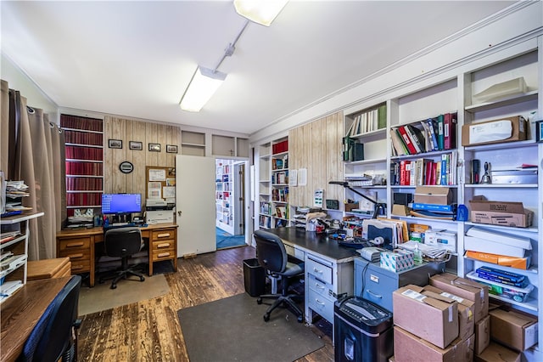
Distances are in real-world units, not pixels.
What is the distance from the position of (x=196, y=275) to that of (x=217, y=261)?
68 centimetres

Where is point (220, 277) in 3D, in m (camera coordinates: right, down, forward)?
(-0.79, 1.49, 3.48)

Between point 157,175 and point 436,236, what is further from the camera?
point 157,175

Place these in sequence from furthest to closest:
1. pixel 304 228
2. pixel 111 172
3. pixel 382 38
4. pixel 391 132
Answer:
pixel 111 172
pixel 304 228
pixel 391 132
pixel 382 38

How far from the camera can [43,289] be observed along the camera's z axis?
5.04 ft

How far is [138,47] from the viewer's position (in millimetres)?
2039

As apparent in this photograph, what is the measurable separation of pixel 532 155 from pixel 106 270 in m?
5.50

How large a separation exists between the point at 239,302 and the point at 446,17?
3355 mm

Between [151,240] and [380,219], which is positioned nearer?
[380,219]

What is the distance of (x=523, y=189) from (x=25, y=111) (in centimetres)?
431

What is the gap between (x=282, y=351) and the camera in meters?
1.93

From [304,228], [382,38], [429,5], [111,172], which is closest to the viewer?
[429,5]

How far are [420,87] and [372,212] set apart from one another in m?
1.44

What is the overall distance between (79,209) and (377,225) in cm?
450

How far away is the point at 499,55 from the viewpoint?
1.75m

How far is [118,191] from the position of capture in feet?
13.1

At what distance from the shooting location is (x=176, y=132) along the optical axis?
4547 millimetres

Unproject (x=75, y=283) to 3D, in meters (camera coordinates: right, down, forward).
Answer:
(-1.06, 0.55, 1.21)

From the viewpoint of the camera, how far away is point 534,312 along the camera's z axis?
162cm

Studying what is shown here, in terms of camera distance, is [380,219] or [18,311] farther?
[380,219]

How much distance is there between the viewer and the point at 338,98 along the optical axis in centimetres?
307

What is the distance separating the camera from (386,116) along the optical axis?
255cm

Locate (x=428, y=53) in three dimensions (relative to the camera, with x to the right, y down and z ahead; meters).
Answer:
(1.48, -1.20, 2.12)
